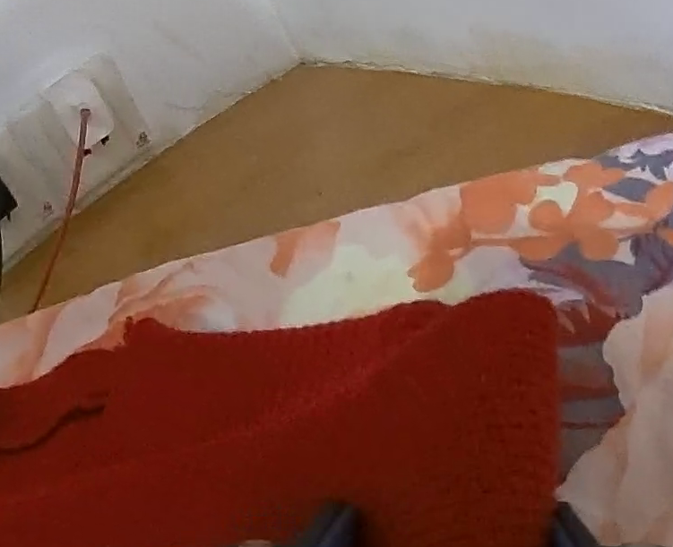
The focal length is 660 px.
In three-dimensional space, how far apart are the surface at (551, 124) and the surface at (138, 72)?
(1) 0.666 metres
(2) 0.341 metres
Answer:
2
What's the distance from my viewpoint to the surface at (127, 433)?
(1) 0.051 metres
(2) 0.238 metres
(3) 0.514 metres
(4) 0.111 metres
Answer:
2
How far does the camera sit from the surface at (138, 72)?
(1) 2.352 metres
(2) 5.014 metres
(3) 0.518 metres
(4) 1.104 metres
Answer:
3
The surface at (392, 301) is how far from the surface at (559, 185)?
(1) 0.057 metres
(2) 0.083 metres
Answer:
2
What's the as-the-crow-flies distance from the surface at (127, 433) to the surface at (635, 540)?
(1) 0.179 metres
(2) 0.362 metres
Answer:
1
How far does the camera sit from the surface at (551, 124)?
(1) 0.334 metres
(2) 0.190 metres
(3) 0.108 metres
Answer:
1
